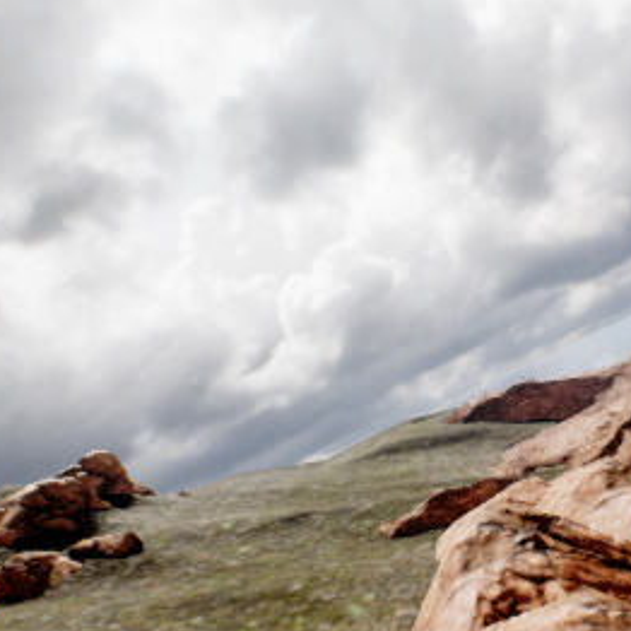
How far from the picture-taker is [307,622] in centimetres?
4882

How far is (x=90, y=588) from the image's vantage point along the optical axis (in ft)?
217

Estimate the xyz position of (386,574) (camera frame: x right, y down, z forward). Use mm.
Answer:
(5346, 19598, 55281)

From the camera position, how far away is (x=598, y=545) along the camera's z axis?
41.0m

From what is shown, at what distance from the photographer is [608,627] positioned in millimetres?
24999

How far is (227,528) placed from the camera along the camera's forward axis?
76900 millimetres

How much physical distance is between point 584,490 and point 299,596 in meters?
22.2

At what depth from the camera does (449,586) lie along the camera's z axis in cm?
4143

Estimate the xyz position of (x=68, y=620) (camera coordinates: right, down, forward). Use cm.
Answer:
(-1774, 2306, 5881)

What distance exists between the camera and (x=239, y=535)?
74.2 meters

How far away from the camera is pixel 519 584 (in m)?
37.0

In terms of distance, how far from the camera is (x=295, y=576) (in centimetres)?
5855

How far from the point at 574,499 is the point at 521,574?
18.4m

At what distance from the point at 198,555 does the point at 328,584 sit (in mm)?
18618

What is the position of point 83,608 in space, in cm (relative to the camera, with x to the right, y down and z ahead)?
(-1743, 2315, 6134)
